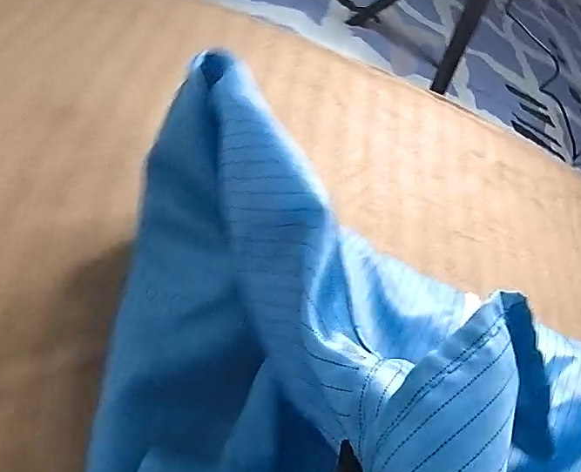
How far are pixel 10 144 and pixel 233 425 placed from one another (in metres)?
0.187

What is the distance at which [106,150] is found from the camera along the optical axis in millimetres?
279

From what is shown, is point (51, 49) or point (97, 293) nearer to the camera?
point (97, 293)

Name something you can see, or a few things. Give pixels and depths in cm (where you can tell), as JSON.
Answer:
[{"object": "tripod", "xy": [476, 10], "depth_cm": 43.5}, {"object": "large blue pinstriped garment", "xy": [237, 313]}]

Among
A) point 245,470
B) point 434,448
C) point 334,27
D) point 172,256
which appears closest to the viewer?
point 434,448

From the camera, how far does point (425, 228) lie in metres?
0.351

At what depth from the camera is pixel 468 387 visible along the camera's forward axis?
0.092 metres

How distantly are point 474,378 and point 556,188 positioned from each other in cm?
43.7

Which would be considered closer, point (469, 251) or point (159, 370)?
point (159, 370)

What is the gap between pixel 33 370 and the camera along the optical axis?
0.197 m

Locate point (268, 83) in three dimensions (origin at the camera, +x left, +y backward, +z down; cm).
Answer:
(1.7, -37.1, -10.8)

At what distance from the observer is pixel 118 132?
11.37 inches

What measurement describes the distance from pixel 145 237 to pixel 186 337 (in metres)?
0.050

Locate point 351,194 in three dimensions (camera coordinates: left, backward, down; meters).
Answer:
(-0.038, -0.339, -0.026)

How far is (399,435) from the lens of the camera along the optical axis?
0.300 feet

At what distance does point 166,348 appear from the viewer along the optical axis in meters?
0.200

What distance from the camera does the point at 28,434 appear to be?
18.2 cm

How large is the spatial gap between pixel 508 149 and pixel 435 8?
0.284 metres
